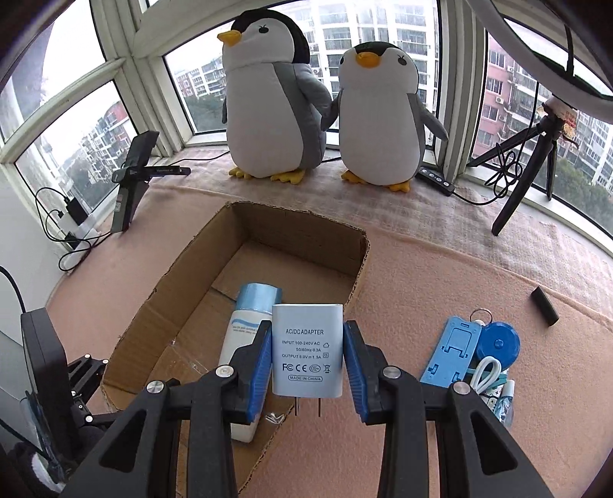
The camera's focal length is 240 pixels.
(1) Is it the black stand at pixel <132, 180> or the blue phone stand at pixel <452, 351> that's closer to the camera?
Solution: the blue phone stand
(2) Can you measure the black stand at pixel <132, 180> to the round blue case at pixel <498, 343>? Spell it out.
Solution: six hundred seventeen millimetres
(3) What's the camera's distance to the round blue case at pixel <498, 343>? Spell it out.
Solution: one hundred fifty-six millimetres
(4) Is distance camera to the surface at <302, 359> smaller than 200 millimetres?
Solution: yes
(5) Does the camera see the surface at <441, 83> at a greater distance than the surface at <128, 169>?
Solution: no
